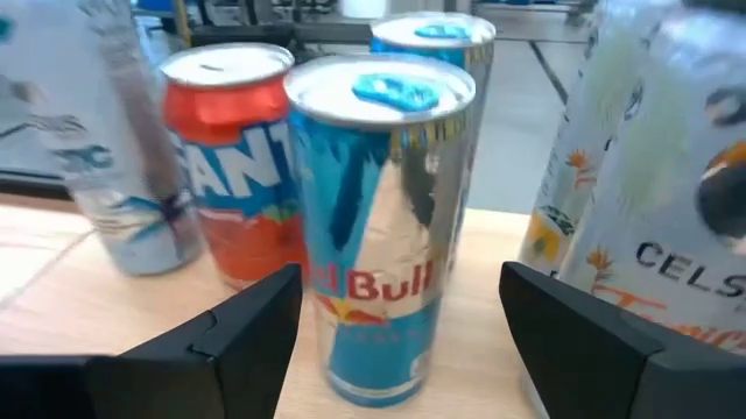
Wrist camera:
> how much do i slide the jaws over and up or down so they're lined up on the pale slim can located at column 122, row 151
left: 0.132 metres / up: 0.019 metres
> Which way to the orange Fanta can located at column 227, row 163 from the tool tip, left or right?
left
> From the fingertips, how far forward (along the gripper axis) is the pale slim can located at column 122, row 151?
roughly 0.086 metres
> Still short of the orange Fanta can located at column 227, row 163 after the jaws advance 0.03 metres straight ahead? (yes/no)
yes
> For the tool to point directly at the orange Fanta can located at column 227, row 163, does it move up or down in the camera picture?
up
